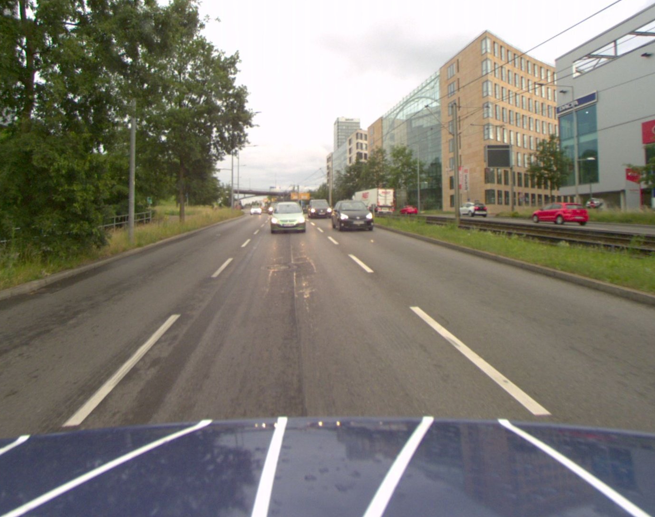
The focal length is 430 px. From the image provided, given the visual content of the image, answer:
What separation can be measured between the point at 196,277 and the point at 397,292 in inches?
178

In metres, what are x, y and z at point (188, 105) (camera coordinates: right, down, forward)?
(-8.49, -9.21, 24.38)

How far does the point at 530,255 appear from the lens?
11299mm

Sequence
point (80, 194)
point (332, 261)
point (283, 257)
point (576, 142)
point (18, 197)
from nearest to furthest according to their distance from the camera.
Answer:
point (18, 197)
point (80, 194)
point (332, 261)
point (283, 257)
point (576, 142)

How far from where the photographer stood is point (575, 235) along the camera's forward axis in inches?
790

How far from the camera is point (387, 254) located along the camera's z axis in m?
13.1

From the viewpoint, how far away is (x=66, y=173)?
851 centimetres

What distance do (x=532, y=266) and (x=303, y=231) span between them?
44.7ft

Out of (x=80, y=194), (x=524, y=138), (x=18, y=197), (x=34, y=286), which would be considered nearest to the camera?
(x=34, y=286)

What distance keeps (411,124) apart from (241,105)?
37.4ft

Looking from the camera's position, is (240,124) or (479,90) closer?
(240,124)

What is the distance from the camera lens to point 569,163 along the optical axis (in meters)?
39.1

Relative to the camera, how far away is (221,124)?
23.2 metres

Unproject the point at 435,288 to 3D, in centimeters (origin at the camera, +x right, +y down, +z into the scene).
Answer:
(190, 52, 820)

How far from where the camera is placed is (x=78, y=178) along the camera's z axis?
9226 millimetres

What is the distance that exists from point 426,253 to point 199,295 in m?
7.45

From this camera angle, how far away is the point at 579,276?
27.6ft

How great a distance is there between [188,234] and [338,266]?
38.5 ft

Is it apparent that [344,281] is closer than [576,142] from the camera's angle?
Yes

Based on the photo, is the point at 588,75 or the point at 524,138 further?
the point at 524,138

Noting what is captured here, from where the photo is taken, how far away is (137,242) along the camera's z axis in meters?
15.2

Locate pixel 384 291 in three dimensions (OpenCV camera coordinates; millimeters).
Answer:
(968, 566, 7960)

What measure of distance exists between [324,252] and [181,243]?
6.81 m
